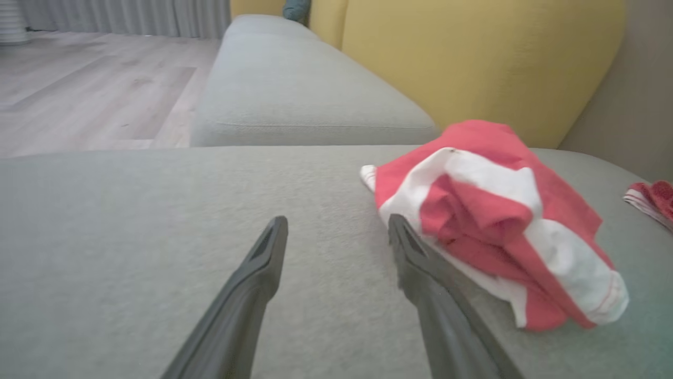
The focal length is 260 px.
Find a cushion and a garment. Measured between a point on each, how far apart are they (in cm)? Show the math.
Cushion: pixel (291, 95), depth ≈ 54.8 cm
Garment: pixel (508, 221), depth ≈ 13.9 cm
Difference in the image plane ≈ 30.5 cm
Depth difference = 54.8 − 13.9 = 40.9 cm
Total distance = √(difference in the image plane² + depth difference²) = √(30.5² + 40.9²) = 51.0 cm
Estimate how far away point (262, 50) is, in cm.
86.3
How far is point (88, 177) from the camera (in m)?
0.244
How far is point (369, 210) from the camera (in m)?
0.240
